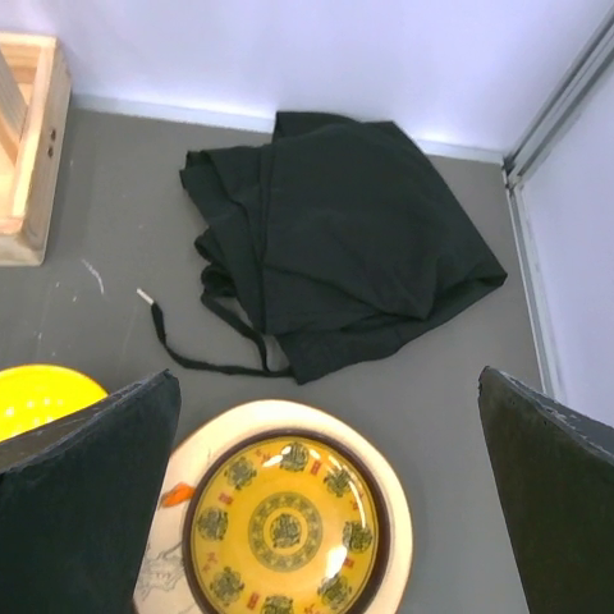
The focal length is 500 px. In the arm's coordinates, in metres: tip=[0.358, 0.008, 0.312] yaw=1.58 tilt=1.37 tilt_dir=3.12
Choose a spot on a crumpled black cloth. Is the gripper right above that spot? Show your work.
Crumpled black cloth: at (342, 237)
Spot straight below the gripper: (269, 502)
Gap right in the image ≈ 0.048 m
Gap up in the image ≈ 0.225 m
Image right, in the arm's axes = (cos(yaw), sin(yaw)) = (cos(1.58), sin(1.58)) = (-0.009, 1.000)
Image up, in the arm's axes = (-sin(yaw), cos(yaw)) = (-1.000, -0.009)
Move = gap right · image right + gap up · image up = 0.048 · (-0.009, 1.000) + 0.225 · (-1.000, -0.009) = (-0.225, 0.046) m
Target = tip + move = (0.358, 0.008) + (-0.225, 0.046) = (0.133, 0.054) m
Distance to move = √((-0.225)² + 0.046²) = 0.230 m
Lined up (within 0.02 m)? 0.230 ≥ 0.02, so no
